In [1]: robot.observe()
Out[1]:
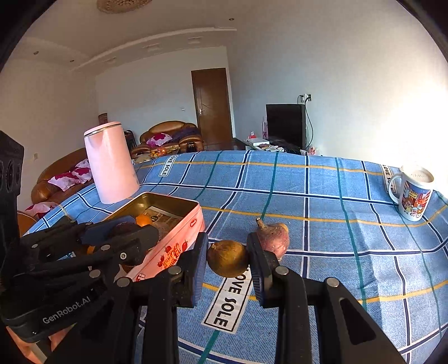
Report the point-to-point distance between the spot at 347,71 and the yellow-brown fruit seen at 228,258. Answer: 147.7 centimetres
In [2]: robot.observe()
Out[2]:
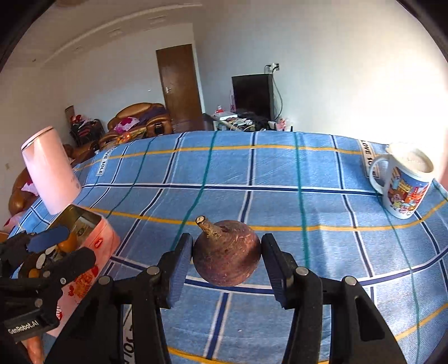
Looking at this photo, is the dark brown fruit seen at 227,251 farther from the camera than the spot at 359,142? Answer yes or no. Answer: no
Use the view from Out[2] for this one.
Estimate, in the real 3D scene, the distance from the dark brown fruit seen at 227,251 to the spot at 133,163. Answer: 33.9 centimetres
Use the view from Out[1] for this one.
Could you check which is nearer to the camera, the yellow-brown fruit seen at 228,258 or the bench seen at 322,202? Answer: the yellow-brown fruit
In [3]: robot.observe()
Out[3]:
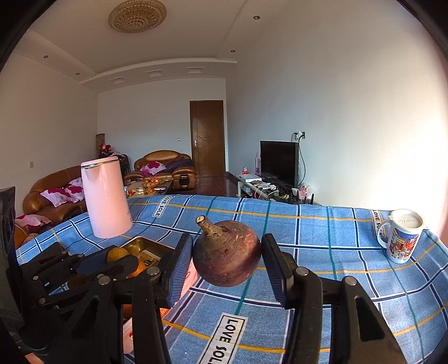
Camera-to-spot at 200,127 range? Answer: 422.6 centimetres
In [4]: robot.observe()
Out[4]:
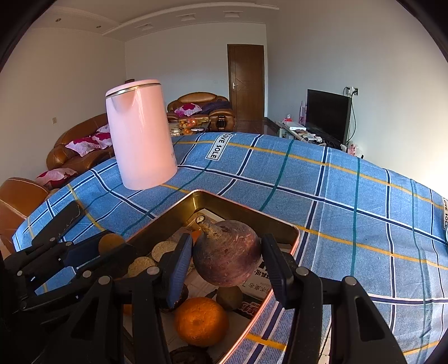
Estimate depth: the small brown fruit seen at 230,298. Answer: 13.2 centimetres
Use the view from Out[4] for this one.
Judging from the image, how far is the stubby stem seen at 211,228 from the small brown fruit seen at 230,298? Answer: 7.7 centimetres
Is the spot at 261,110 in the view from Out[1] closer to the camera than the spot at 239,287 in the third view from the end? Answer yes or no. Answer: no
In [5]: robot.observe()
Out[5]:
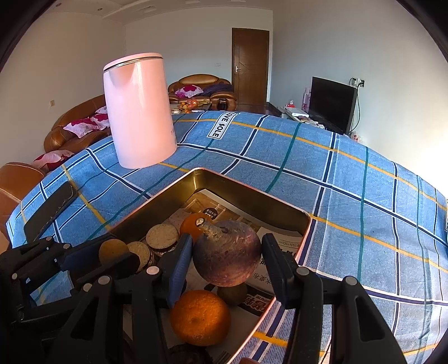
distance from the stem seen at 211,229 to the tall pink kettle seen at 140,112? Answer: 25.4 centimetres
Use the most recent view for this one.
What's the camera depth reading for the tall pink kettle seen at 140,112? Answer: 24.5 centimetres
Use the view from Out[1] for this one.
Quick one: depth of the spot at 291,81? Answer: 152.6 centimetres
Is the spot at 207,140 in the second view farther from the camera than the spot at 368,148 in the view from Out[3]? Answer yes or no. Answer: no
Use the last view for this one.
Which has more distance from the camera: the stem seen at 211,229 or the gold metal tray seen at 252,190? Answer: the gold metal tray
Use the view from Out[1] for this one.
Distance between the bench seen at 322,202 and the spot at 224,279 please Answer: 24.3 centimetres
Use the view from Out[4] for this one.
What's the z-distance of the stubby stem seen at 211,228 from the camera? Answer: 10.5 centimetres
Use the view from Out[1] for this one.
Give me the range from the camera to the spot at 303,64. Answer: 122.5 centimetres
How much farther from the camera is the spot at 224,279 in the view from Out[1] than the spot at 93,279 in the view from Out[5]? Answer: 11.9 centimetres
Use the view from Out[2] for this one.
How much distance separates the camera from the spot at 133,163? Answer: 34.5 centimetres
